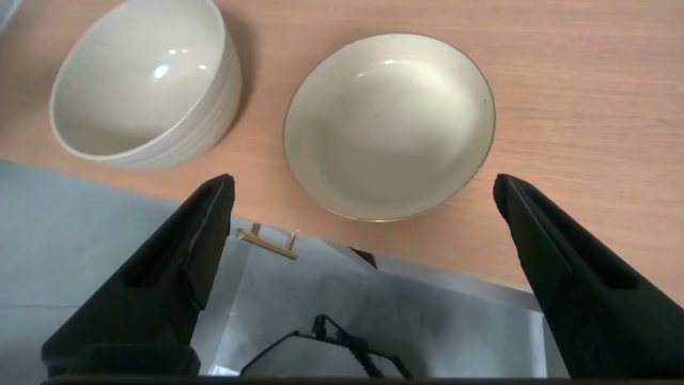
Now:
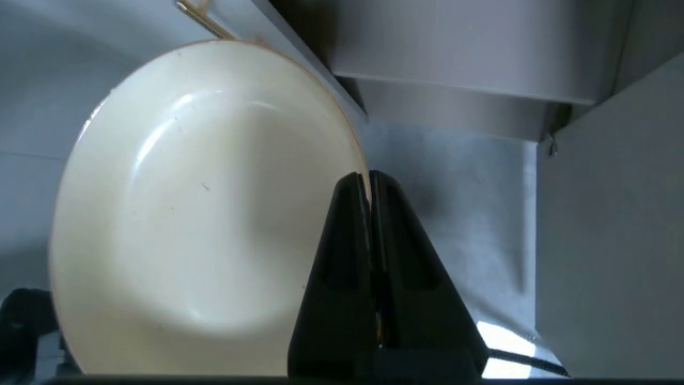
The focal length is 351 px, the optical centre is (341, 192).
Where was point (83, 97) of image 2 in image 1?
[107, 245]
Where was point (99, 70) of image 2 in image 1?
[129, 219]
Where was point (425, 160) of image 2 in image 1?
[433, 312]
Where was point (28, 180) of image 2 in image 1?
[29, 333]
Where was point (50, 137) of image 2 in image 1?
[65, 286]
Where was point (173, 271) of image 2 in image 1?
out of view
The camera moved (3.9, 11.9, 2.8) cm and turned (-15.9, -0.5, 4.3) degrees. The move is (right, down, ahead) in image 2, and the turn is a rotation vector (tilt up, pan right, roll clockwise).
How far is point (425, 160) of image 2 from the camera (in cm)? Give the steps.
In image 1: (433, 312)
Lens distortion: small
Corrected for the turn = (433, 312) rotated by (15.9, 0.5, -4.3) degrees = (436, 204)
Parallax in y = 204 - 160 = 44 px
Pixels from centre = 204 - 192 = 12 px
Depth = (focal length * move down - pixels from centre * move ahead) / parallax = (351 * 11.9 - 12 * 2.8) / 44 = (4176.9 - 33.6) / 44 = 4143.3 / 44 = 94.2 cm
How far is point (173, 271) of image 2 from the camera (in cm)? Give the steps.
In image 1: out of view, so can't triangulate
Estimated depth ~ 17.4 cm
